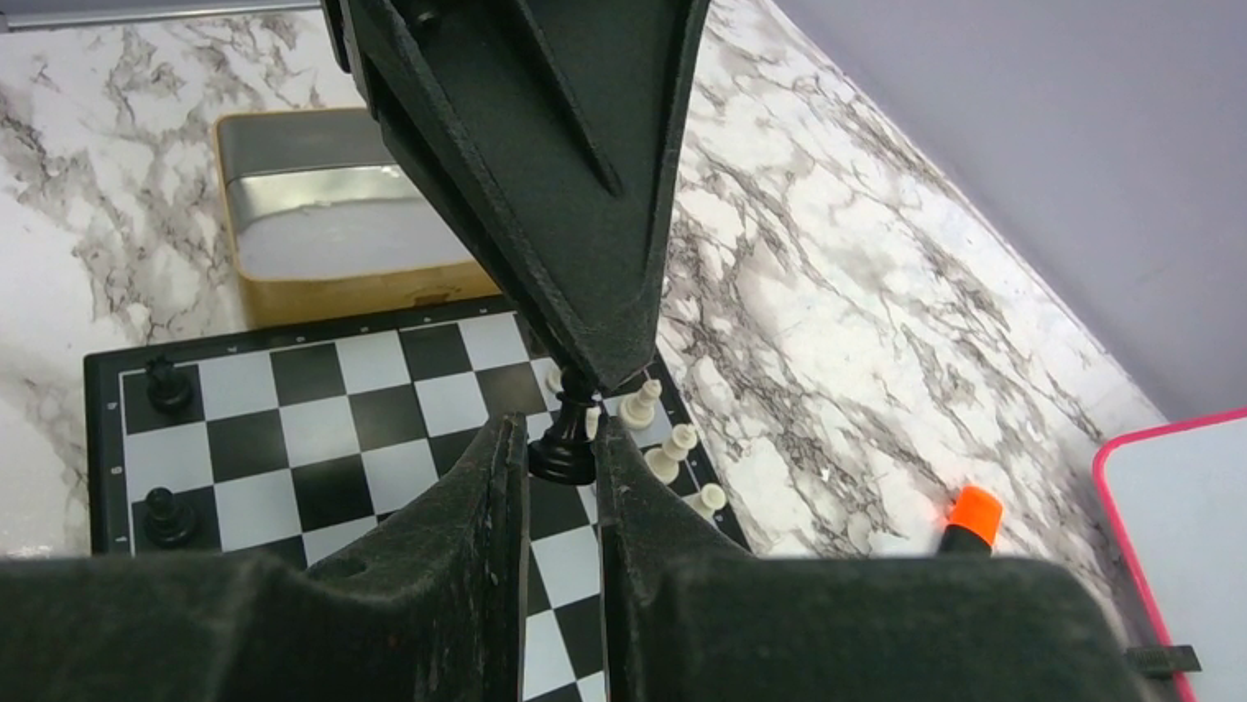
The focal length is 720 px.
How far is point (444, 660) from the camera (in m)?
0.06
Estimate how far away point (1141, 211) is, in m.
0.53
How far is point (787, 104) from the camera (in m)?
0.62
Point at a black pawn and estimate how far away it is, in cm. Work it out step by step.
Location: (171, 520)
Endpoints: (144, 504), (191, 538)
Size in pixels = √((191 - 144)² + (538 - 504)²) = 58 px
Real size ≈ 2.3 cm
Depth = focal length × real size / size in pixels = 720 × 2.3 / 58 = 28.6 cm
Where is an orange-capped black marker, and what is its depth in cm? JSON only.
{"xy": [975, 520], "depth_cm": 41.2}
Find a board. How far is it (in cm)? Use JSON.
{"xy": [340, 408], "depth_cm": 34.4}
